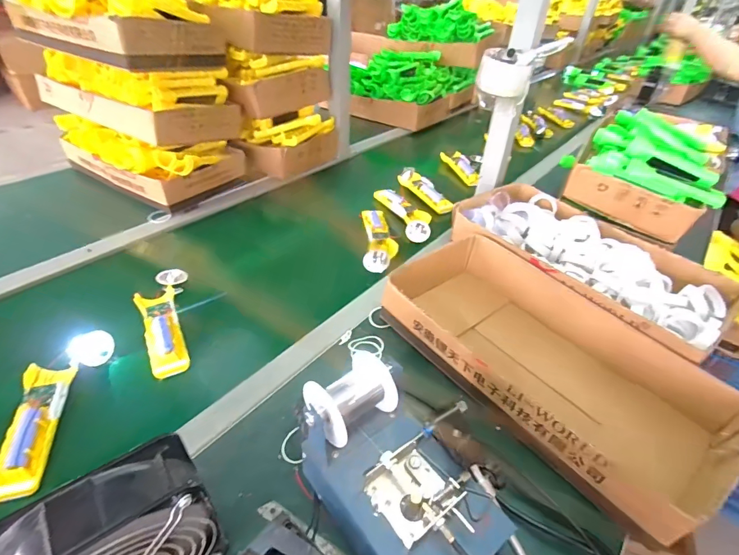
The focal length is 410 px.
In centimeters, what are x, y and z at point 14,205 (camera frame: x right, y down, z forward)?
(-90.0, -18.3, 103.6)

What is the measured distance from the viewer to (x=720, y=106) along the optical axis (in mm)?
2029

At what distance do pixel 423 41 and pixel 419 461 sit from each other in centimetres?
171.2

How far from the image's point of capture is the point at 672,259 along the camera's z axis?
26.71 inches

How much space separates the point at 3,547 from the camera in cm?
26.3

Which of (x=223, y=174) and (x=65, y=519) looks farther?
(x=223, y=174)

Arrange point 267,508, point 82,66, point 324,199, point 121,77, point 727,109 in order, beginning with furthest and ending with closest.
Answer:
point 727,109
point 324,199
point 82,66
point 121,77
point 267,508

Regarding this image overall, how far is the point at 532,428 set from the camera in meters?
0.462

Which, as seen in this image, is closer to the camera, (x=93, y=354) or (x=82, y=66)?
(x=93, y=354)

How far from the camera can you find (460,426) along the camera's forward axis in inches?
15.87

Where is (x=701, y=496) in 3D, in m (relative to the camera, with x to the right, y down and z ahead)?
(0.358, 0.236, 0.441)

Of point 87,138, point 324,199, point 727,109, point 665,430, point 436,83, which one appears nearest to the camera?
point 665,430

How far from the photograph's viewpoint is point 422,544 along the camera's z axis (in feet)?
1.122

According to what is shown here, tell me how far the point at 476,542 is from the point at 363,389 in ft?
0.522

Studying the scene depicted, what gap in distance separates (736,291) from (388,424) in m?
0.593

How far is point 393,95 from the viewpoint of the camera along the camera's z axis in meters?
1.366

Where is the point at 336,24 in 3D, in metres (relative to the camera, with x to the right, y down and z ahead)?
(-0.077, -0.596, 0.962)

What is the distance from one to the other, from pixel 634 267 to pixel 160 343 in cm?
73.5

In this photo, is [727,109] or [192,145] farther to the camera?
[727,109]

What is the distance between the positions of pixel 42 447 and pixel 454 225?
65.6cm

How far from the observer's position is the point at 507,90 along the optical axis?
68.6cm

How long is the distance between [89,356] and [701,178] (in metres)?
1.065

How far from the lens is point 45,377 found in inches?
19.81
